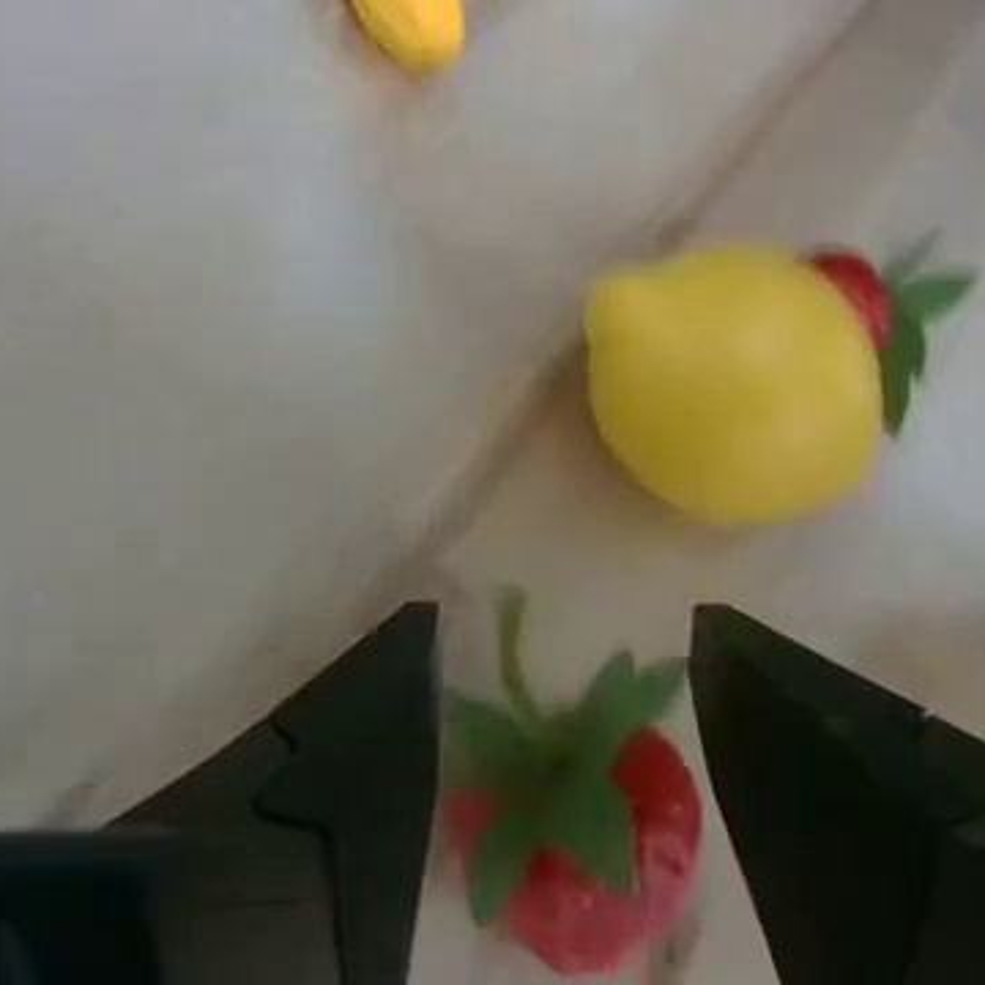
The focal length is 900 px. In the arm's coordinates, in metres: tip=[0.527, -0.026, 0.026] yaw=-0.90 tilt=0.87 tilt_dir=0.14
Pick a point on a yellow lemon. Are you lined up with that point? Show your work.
Yellow lemon: pixel (731, 351)
Spot straight below the gripper: (471, 674)
Offset right in the picture ≈ 0.023 m
Offset up in the picture ≈ 0.044 m
Picture right, in the arm's axes = (cos(yaw), sin(yaw)) = (cos(-0.90), sin(-0.90)) = (0.622, -0.783)
Picture up, in the arm's axes = (-sin(yaw), cos(yaw)) = (0.783, 0.622)
Move = offset right · picture right + offset up · picture up = 0.023 · (0.622, -0.783) + 0.044 · (0.783, 0.622) = (0.049, 0.009) m
Target = tip + move = (0.527, -0.026) + (0.049, 0.009) = (0.576, -0.017) m
Length of the move = √(0.049² + 0.009²) = 0.050 m
Lined up (within 0.02 m)? 0.050 ≥ 0.02, so no
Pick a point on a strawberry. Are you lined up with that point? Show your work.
Strawberry: pixel (573, 816)
Spot straight below the gripper: (471, 674)
Offset right in the picture ≈ 0.008 m
Offset up in the picture ≈ -0.020 m
Picture right, in the arm's axes = (cos(yaw), sin(yaw)) = (cos(-0.90), sin(-0.90)) = (0.622, -0.783)
Picture up, in the arm's axes = (-sin(yaw), cos(yaw)) = (0.783, 0.622)
Move = offset right · picture right + offset up · picture up = 0.008 · (0.622, -0.783) + (-0.020) · (0.783, 0.622) = (-0.011, -0.019) m
Target = tip + move = (0.527, -0.026) + (-0.011, -0.019) = (0.516, -0.045) m
Length of the move = √((-0.011)² + (-0.019)²) = 0.022 m
Lined up (within 0.02 m)? 0.022 ≥ 0.02, so no
